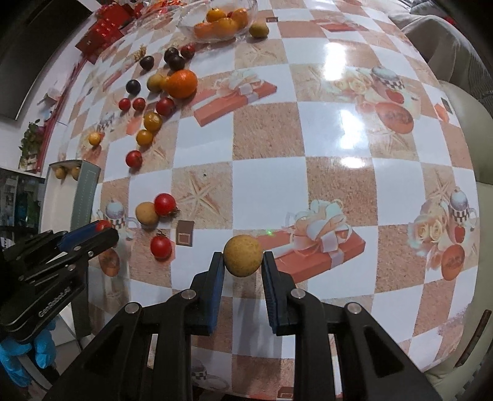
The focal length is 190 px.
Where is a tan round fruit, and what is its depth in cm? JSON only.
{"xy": [243, 255], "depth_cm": 10.9}
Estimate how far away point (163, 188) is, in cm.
19.0
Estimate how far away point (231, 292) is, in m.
0.163
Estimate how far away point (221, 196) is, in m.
0.173
